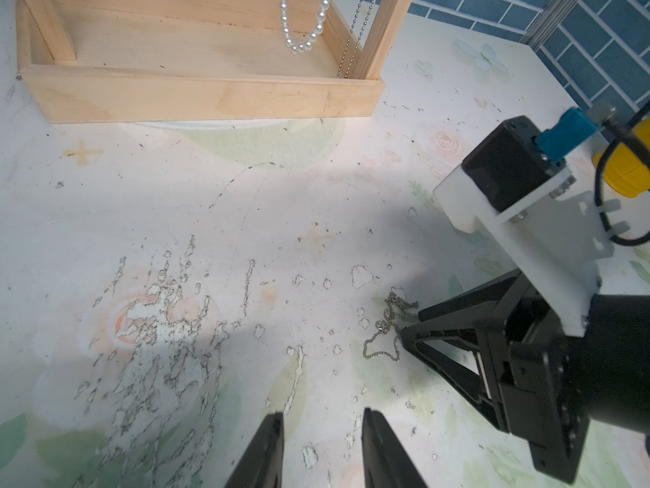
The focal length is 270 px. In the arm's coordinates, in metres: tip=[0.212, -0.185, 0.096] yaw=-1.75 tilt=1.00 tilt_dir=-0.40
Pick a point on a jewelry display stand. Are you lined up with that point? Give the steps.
Jewelry display stand: at (120, 58)
Going straight down, the gripper lands at: (276, 417)
Gap right in the picture ≈ -0.163 m
Gap up in the picture ≈ 0.264 m
Picture right, in the arm's axes = (cos(yaw), sin(yaw)) = (cos(-1.75), sin(-1.75)) = (-0.178, -0.984)
Picture up, in the arm's axes = (-sin(yaw), cos(yaw)) = (0.984, -0.178)
Move = gap right × picture right + gap up × picture up = -0.163 × (-0.178, -0.984) + 0.264 × (0.984, -0.178) = (0.289, 0.113) m
New position = tip + move = (0.212, -0.185) + (0.289, 0.113) = (0.501, -0.072) m
Distance to move = √(0.289² + 0.113²) = 0.310 m
Lined up (within 0.02 m)? 0.310 ≥ 0.02, so no
